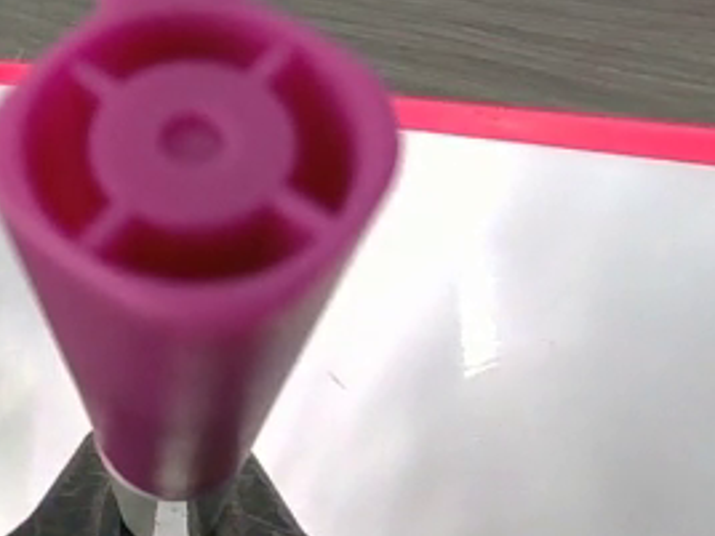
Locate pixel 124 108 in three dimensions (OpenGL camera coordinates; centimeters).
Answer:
(-1.2, 0.8, -5.2)

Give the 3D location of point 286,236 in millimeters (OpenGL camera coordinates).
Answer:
(-4, 2, -51)

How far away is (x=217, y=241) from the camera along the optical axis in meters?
0.050

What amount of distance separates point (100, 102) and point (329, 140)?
0.012 meters

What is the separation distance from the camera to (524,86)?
412mm

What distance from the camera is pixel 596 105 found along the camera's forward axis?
1.304ft

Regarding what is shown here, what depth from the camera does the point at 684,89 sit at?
0.386 m

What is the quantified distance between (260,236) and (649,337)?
0.536 ft

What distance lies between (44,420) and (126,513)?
0.643ft

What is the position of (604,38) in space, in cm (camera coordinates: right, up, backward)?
(8.8, 8.3, -40.7)

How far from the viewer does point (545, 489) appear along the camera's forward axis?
0.213m

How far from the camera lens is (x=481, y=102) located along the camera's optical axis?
1.388 feet

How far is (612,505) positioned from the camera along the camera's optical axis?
20.8 cm

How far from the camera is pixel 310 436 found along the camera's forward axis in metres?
0.239

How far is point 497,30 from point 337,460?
24.2cm

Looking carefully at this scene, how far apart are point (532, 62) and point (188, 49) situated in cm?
37.4

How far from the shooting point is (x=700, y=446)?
20.1cm
